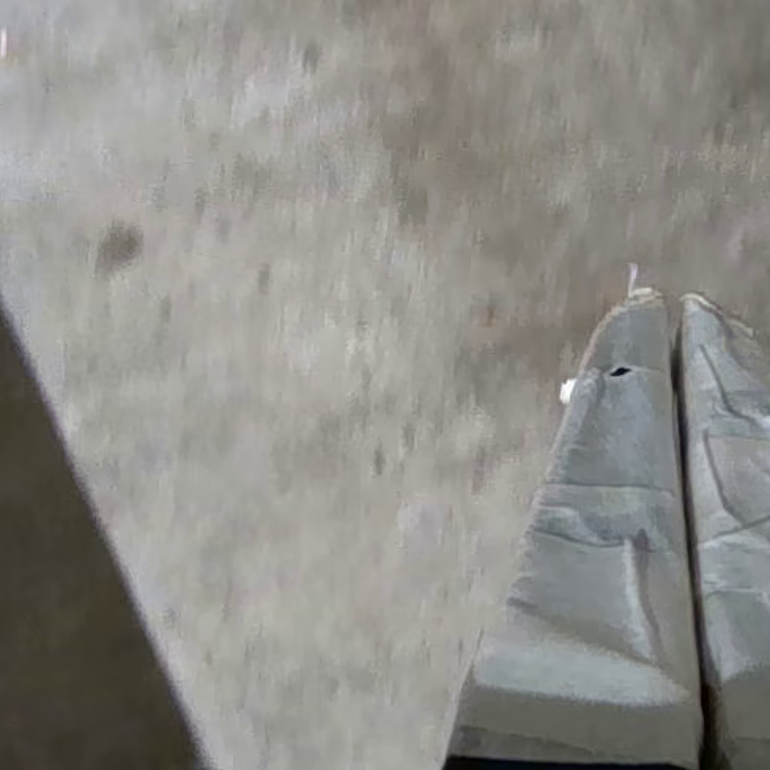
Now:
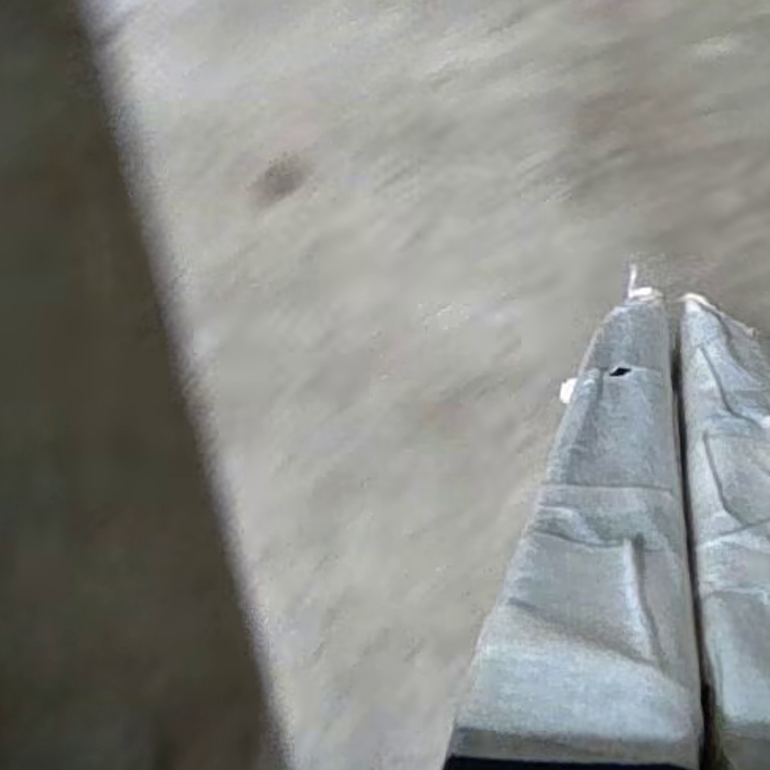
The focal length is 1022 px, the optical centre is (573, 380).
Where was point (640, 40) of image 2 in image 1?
[441, 52]
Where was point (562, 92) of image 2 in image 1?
[375, 115]
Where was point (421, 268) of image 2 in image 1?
[269, 310]
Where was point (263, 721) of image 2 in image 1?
out of view
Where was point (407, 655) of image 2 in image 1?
[324, 691]
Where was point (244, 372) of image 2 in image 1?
[118, 439]
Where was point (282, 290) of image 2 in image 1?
[140, 353]
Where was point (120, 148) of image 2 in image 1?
out of view
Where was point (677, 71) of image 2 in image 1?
[483, 76]
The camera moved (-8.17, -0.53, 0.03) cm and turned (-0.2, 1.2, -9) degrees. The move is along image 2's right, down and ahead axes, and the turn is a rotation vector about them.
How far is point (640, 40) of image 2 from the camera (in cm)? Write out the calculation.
Match in image 1: (441, 52)
Lens distortion: small
With the camera's turn undone = (441, 52) rotated by (0.2, -1.2, 9) degrees = (473, 29)
Disparity in x = 473 - 640 = -167 px
Pixels from centre = 473 - 573 = -100 px
Depth = (focal length × move right - pixels from centre × move ahead) / disparity = (1022 × (-8.17) - (-100) × 0.03) / (-167) = (-8349.74 - (-3)) / (-167) = -8346.74 / (-167) = 50.0 cm
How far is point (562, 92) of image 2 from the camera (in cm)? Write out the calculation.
Match in image 1: (375, 115)
Lens distortion: small
With the camera's turn undone = (375, 115) rotated by (0.2, -1.2, 9) degrees = (397, 81)
Disparity in x = 397 - 562 = -165 px
Pixels from centre = 397 - 573 = -176 px
Depth = (focal length × move right - pixels from centre × move ahead) / disparity = (1022 × (-8.17) - (-176) × 0.03) / (-165) = (-8349.74 - (-5.28)) / (-165) = -8344.46 / (-165) = 50.6 cm
